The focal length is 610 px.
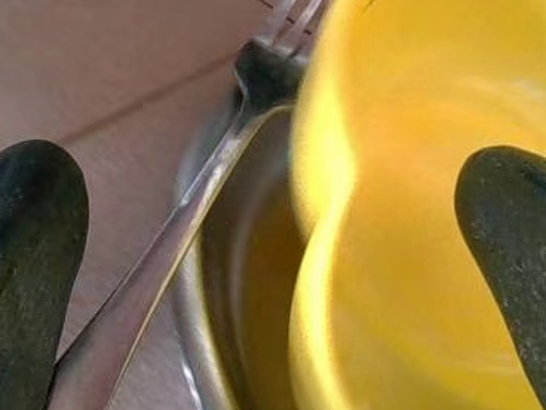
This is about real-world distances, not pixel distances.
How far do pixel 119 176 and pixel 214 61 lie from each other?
0.061m

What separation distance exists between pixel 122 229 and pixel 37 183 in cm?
6.6

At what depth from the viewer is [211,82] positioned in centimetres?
19.1

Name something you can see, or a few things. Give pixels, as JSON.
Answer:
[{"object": "fork", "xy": [152, 282]}]

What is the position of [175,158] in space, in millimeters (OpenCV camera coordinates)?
(-28, -13, 167)

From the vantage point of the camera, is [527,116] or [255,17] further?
[255,17]

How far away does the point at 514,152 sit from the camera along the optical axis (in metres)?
0.095

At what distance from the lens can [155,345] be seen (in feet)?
0.427

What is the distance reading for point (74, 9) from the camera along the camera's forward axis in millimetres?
199

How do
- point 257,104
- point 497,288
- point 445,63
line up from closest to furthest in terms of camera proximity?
point 497,288
point 445,63
point 257,104

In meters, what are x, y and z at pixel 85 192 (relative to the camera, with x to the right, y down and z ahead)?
(-0.031, -0.002, 0.097)

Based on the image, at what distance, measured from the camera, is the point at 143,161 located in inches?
6.44

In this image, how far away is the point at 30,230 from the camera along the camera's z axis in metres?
0.074

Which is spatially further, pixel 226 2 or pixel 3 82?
pixel 226 2

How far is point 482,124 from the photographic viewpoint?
0.156m

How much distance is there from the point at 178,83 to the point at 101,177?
46mm

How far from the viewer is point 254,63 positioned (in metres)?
0.197
